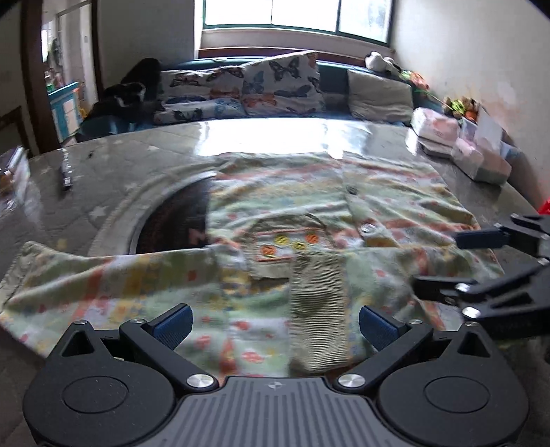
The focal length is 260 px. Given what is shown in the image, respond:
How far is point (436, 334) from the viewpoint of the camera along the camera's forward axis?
78mm

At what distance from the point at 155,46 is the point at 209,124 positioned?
5.575ft

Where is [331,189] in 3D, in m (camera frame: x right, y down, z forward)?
(0.069, -0.042, 0.309)

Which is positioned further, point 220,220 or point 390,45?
point 390,45

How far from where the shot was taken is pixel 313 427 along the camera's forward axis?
4.1 centimetres

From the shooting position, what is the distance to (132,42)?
4.545 feet

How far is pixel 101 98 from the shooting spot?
3.778 ft

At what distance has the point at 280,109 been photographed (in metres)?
1.649

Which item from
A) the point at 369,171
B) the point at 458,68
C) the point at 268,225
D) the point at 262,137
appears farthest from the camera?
the point at 458,68

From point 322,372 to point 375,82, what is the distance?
7.081 ft

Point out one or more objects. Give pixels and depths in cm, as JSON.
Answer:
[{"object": "table", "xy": [110, 172], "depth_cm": 33.1}]

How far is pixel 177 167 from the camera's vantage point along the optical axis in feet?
1.115

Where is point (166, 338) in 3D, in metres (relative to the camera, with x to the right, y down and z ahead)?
(-0.048, 0.049, 0.098)

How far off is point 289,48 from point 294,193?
252.1cm

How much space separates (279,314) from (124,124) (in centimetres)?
147.8

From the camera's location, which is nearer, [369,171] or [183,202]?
[183,202]

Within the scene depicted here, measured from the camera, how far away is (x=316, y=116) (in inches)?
65.23

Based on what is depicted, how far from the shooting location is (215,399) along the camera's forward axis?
0.163 feet
